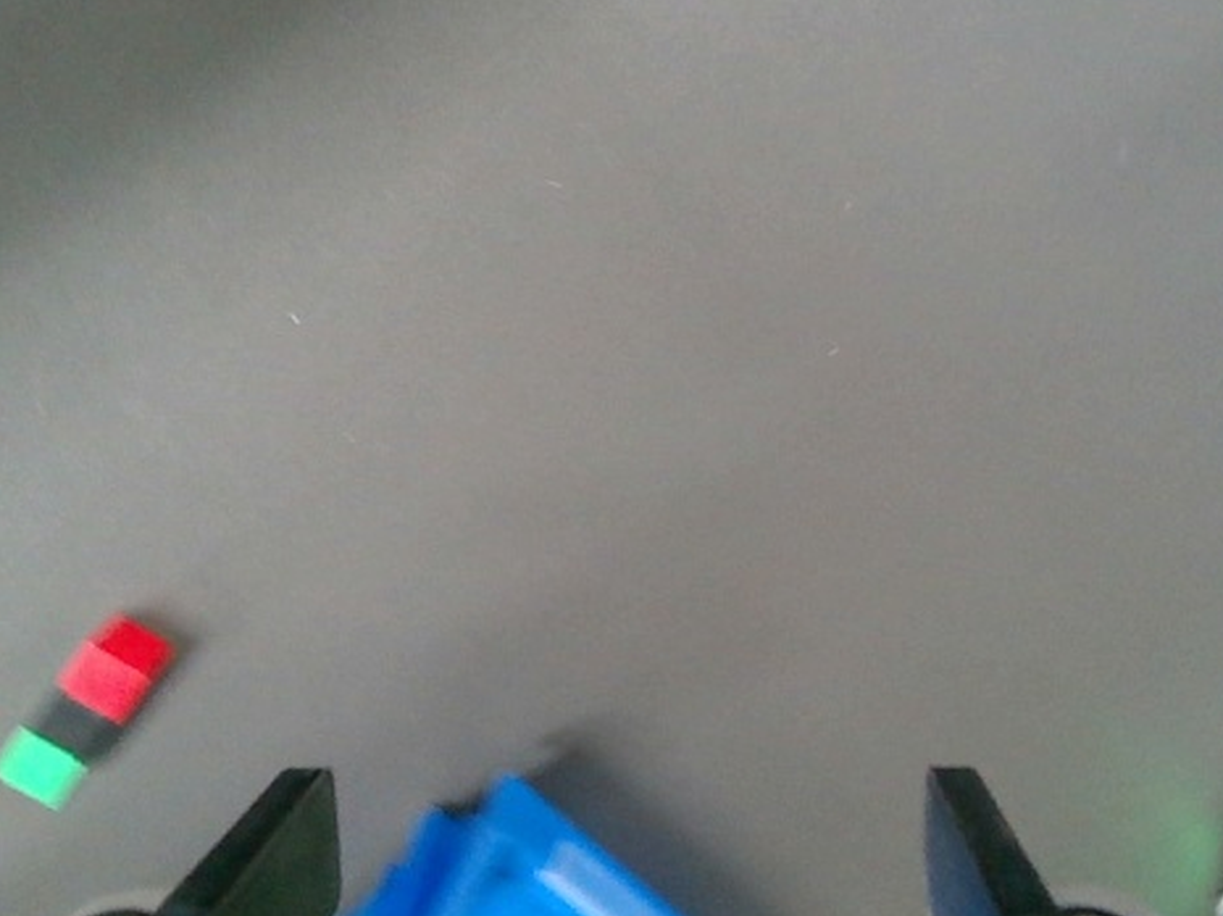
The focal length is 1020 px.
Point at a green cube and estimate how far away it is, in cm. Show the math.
Pixel: (30, 764)
Endpoints: (3, 748), (73, 789)
Size in the image = sqrt((73 - 3)^2 + (789 - 748)^2) = 81 px
True size: about 4.8 cm
Depth = focal length * true size / size in the image = 1020 * 4.8 / 81 = 60.4 cm
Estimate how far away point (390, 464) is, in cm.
56.9
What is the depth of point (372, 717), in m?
0.612
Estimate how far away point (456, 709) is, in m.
0.616
